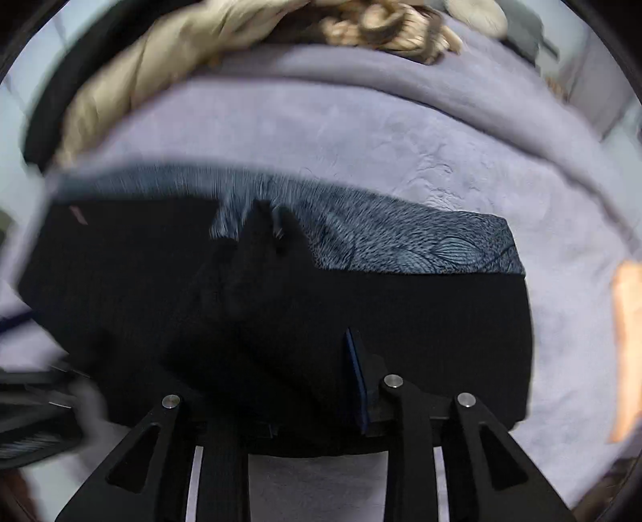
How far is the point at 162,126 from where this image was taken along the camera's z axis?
0.198 metres

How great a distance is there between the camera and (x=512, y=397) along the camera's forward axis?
0.358ft

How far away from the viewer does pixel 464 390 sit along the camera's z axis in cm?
11.2

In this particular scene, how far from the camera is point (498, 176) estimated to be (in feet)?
0.615

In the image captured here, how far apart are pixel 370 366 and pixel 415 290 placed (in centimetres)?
6.3

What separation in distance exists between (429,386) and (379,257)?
76 millimetres

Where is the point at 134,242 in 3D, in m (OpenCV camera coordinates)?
(-0.130, -0.023, 0.141)

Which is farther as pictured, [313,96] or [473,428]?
[313,96]

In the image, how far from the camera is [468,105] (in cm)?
21.1

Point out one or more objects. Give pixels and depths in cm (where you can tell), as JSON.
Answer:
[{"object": "pants", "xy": [421, 321], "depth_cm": 12.6}, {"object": "patterned garment", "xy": [401, 240]}]

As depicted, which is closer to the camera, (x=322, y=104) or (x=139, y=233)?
(x=139, y=233)

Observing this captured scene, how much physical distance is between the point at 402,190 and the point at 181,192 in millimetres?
172

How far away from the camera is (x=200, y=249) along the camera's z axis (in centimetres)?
13.9

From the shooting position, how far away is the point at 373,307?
127mm

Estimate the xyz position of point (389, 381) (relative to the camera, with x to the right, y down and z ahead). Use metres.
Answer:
(0.025, 0.037, 0.079)

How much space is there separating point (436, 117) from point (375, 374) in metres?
0.257

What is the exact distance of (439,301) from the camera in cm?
13.2

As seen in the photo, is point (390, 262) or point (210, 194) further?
point (210, 194)
